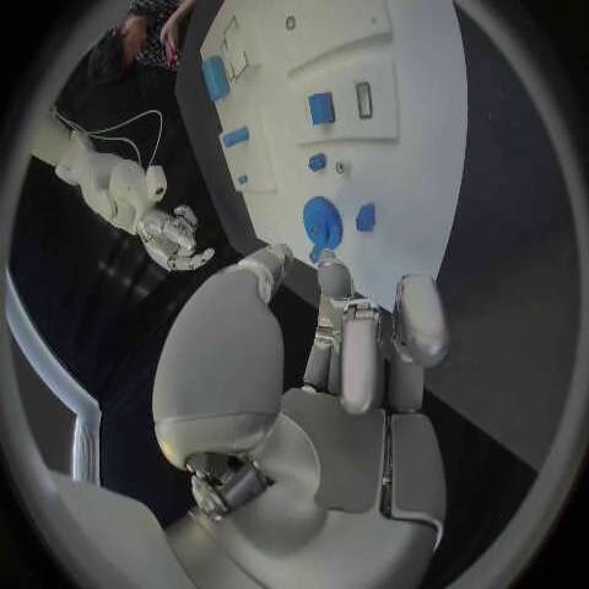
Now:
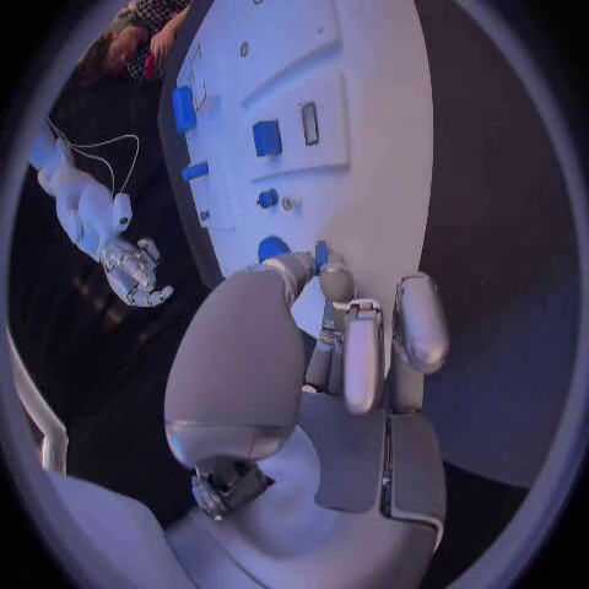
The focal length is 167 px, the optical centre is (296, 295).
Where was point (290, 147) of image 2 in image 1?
[343, 118]
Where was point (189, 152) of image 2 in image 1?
[221, 120]
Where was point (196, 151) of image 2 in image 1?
[229, 118]
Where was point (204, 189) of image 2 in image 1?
[242, 155]
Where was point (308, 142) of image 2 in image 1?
[362, 116]
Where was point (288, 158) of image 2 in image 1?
[341, 128]
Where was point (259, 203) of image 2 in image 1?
[309, 166]
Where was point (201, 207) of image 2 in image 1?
[239, 172]
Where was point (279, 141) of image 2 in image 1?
[332, 112]
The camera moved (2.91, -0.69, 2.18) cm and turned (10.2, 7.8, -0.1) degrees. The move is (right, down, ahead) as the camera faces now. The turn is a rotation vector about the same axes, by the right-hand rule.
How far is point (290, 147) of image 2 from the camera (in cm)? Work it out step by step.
Match in image 1: (343, 118)
Lens distortion: too large to triangulate
Depth ≈ 11.2 cm
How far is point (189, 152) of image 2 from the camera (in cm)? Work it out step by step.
Match in image 1: (221, 120)
Lens distortion: too large to triangulate
Depth ≈ 24.7 cm
